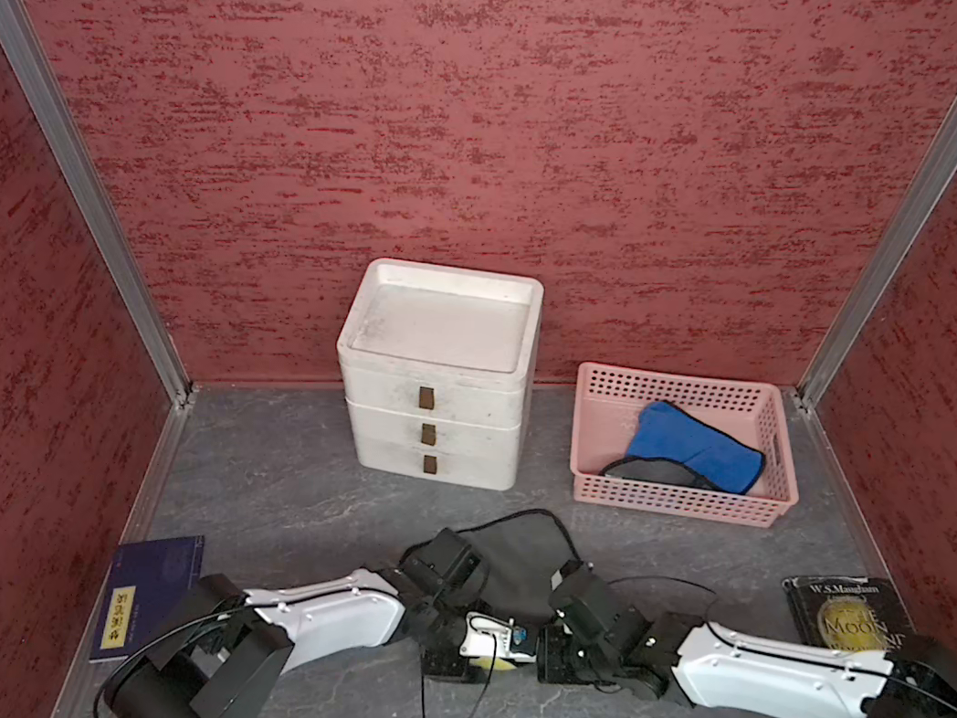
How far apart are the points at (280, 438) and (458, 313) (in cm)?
39.7
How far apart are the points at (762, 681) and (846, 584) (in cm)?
52.6
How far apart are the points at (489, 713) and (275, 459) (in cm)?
55.3
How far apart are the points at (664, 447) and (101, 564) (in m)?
0.929
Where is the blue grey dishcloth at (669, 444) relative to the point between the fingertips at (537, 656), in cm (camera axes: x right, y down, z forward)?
25.6, -28.4, 26.1
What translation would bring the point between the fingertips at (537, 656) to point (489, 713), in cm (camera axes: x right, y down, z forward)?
-6.5, 6.9, -1.8
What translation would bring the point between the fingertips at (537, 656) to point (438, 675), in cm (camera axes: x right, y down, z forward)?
-12.8, -0.3, -8.3
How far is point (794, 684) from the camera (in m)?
0.519
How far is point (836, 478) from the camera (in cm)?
117.2
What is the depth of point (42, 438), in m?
0.877
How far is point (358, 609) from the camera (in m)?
0.596
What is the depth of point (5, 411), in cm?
80.6
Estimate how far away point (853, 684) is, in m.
0.486
